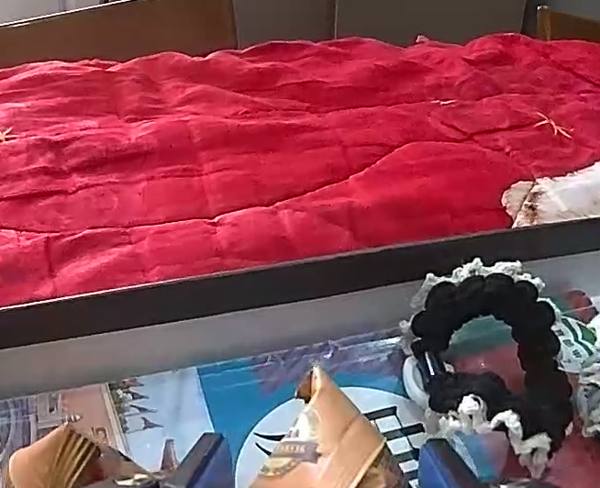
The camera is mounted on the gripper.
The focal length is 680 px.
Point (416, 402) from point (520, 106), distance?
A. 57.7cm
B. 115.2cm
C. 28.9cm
C.
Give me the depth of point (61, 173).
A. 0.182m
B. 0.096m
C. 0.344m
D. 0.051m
C.
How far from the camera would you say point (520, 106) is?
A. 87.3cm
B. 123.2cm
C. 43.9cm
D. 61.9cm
C.
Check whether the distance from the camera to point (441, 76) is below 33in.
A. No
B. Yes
B.
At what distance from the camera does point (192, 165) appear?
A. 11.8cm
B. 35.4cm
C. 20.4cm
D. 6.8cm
B.
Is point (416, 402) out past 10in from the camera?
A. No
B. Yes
A.
